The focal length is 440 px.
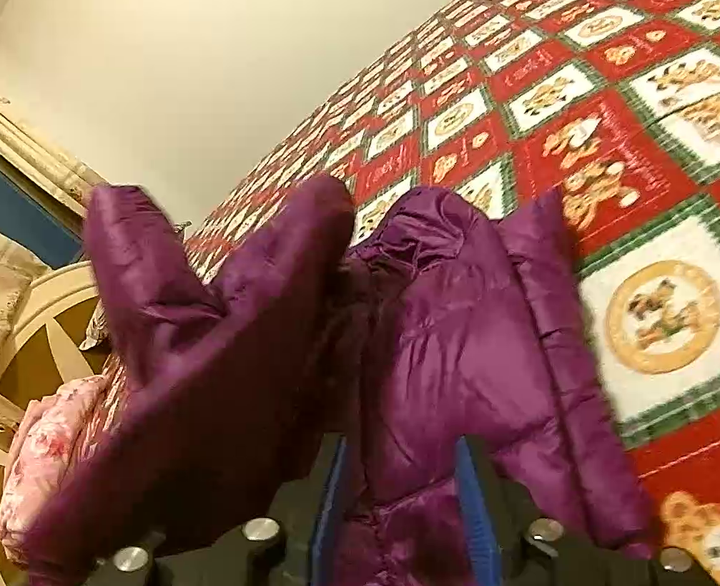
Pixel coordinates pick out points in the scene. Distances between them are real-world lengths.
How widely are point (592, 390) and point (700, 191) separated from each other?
0.436ft

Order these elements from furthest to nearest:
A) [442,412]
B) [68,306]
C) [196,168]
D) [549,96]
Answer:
[196,168], [68,306], [549,96], [442,412]

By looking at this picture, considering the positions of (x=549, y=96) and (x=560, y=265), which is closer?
(x=560, y=265)

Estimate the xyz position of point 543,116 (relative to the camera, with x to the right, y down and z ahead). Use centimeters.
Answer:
(15.0, -15.3, 33.0)

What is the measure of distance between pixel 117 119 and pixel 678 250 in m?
2.330

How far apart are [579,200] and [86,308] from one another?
1.783m

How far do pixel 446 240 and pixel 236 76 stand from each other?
1972 millimetres

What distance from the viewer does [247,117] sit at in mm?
1941

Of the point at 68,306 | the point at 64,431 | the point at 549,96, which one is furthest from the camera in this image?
the point at 68,306

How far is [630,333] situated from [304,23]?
6.520 ft

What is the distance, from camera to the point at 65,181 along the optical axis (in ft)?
5.428

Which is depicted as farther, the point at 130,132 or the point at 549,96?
the point at 130,132

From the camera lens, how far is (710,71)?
0.212 m

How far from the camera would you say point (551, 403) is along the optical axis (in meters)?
0.141

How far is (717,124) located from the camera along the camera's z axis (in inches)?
7.37

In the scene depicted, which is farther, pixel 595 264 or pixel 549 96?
pixel 549 96

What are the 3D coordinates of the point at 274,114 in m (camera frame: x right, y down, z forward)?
(-0.411, -0.845, 1.937)

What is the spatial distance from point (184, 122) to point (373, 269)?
2.069m

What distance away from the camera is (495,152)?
13.49 inches

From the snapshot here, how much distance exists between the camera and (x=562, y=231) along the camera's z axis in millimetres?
208

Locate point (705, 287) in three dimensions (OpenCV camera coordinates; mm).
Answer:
(148, -6, 147)

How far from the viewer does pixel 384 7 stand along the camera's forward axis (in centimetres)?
164.5

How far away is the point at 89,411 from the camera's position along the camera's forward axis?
0.996 metres
